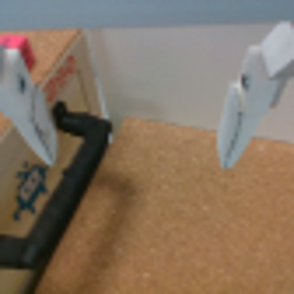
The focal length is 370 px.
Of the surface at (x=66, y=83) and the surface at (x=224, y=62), the surface at (x=224, y=62) is lower.
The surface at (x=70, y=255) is 0.00 m above the table.
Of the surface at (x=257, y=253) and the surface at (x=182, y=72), the surface at (x=257, y=253) is lower.
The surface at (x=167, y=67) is 0.13 m above the table.
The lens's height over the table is 0.51 m.
